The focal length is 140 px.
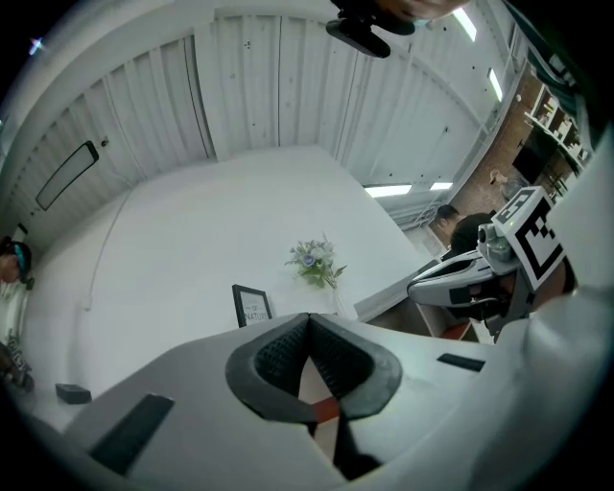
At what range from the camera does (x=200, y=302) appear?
49.2 centimetres

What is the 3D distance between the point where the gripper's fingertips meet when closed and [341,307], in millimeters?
420

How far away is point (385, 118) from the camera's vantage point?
131.9 centimetres

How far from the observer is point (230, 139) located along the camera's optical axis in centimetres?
113.1

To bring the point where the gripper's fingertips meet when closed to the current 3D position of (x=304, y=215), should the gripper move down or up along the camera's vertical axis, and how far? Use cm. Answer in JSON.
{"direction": "up", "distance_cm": 21.2}

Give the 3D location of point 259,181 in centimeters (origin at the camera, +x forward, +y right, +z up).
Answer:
(95.9, -34.0, 44.4)

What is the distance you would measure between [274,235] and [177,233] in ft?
1.94

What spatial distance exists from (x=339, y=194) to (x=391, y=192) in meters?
1.70

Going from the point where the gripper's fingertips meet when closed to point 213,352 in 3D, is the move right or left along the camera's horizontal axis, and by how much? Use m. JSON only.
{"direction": "left", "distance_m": 0.051}

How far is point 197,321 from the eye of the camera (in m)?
0.45

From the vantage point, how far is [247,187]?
91.7cm

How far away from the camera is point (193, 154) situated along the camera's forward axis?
1056mm

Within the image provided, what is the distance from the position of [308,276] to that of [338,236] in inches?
10.53

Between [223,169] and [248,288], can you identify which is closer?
[248,288]

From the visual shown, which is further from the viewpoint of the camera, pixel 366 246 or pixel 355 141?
pixel 355 141

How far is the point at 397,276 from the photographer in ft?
2.04

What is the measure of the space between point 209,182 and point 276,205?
25.08 inches

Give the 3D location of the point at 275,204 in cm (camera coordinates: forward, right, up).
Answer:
(83.0, -18.6, 23.2)

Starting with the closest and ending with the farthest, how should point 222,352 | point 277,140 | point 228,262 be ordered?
1. point 222,352
2. point 228,262
3. point 277,140

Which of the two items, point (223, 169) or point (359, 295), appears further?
point (223, 169)

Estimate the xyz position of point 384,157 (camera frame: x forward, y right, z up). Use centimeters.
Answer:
(179.0, 112.4, 126.0)

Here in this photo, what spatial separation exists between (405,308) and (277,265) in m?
0.55

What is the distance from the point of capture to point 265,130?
3.935 ft

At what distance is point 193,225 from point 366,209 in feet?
3.44

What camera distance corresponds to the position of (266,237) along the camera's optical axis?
694 mm

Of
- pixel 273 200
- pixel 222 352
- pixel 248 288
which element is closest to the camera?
pixel 222 352

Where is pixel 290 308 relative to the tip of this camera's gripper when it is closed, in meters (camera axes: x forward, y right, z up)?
(0.410, -0.072, -0.192)
